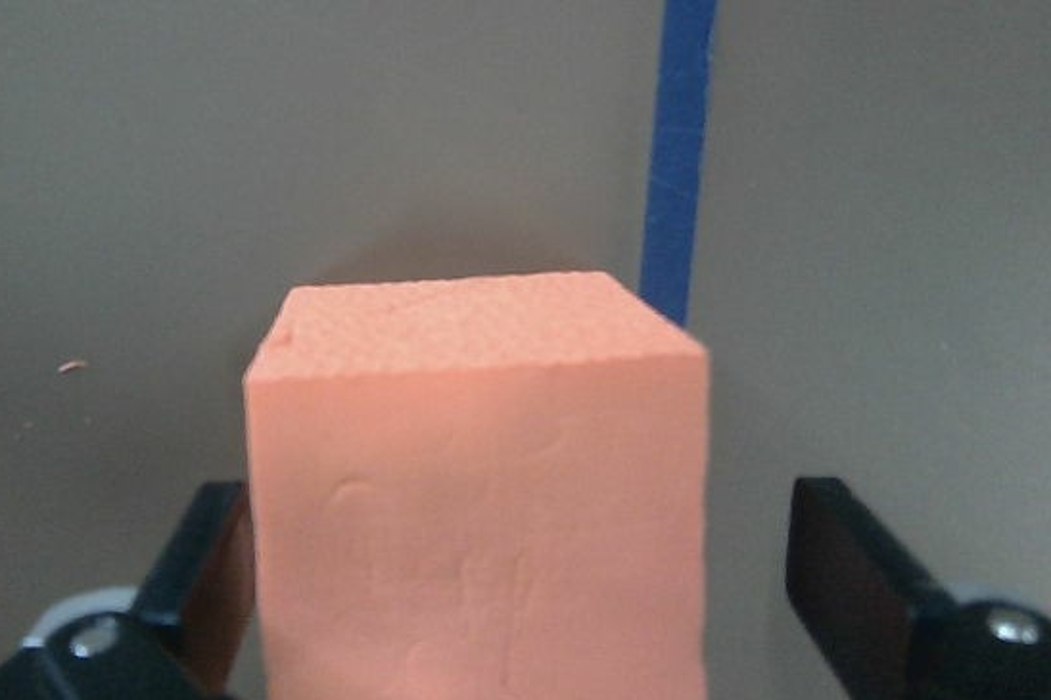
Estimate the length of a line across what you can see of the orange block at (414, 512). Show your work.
Physical size: about 5.6 cm
Endpoints: (254, 512), (702, 512)
Size in the image = 702 - 254 = 448 px
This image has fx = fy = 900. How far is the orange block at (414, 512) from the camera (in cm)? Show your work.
Distance = focal length * physical size / size in the image = 900 * 5.6 / 448 = 11.2 cm
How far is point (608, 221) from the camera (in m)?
0.168
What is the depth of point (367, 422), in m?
0.109
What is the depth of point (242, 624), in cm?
14.0
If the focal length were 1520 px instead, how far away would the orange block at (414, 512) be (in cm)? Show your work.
Distance = focal length * physical size / size in the image = 1520 * 5.6 / 448 = 19.0 cm
